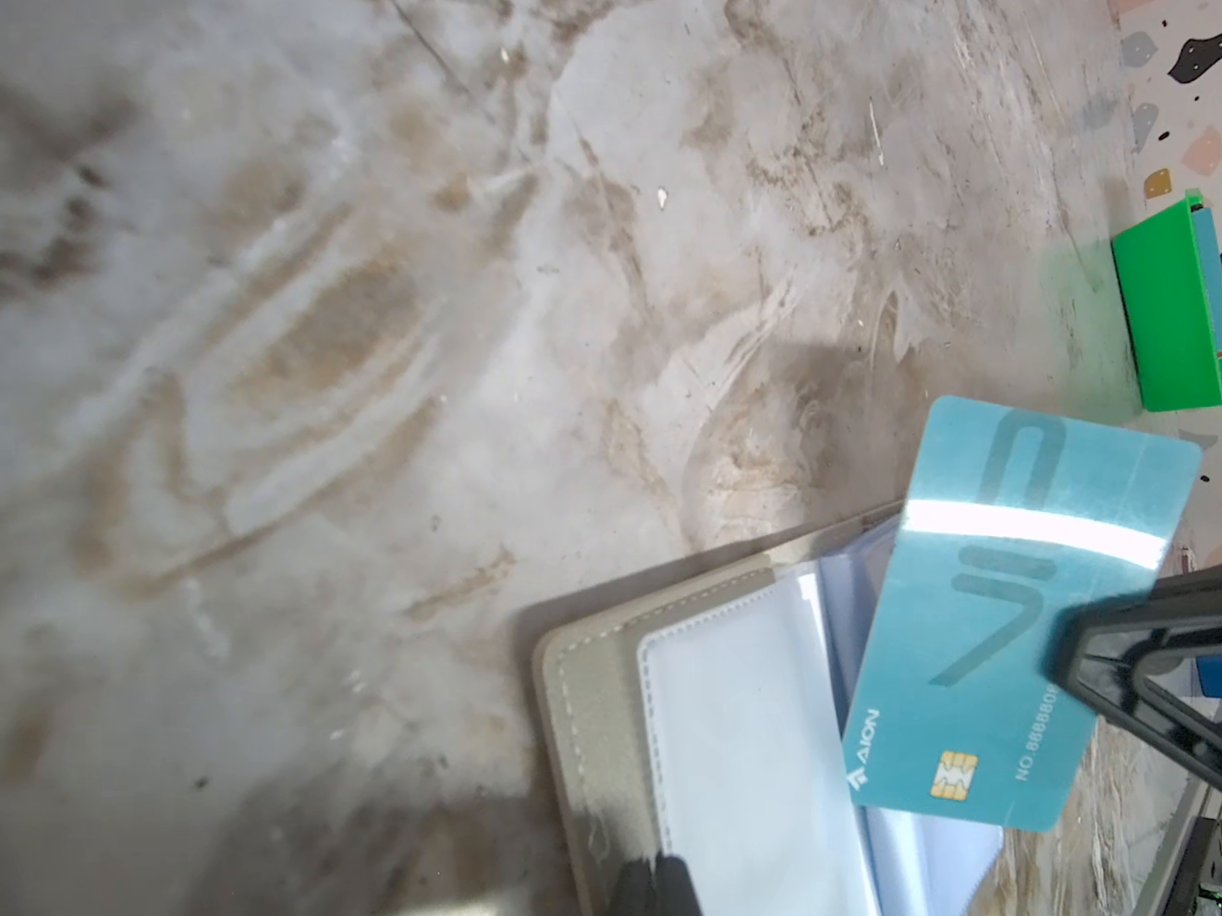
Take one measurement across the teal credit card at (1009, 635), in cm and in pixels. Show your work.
Physical size ≈ 8.5 cm
Opposite edges: (958, 819), (1070, 418)
Apparent size = √((1070 − 958)² + (819 − 418)²) = 416 px
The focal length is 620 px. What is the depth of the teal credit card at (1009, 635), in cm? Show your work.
Distance = focal length × physical size ÷ apparent size = 620 × 8.5 ÷ 416 = 12.7 cm
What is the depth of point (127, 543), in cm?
6.6
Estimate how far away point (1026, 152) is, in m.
0.302
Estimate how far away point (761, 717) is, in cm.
12.4
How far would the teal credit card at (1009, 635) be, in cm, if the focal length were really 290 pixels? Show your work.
Distance = focal length × physical size ÷ apparent size = 290 × 8.5 ÷ 416 = 5.9 cm
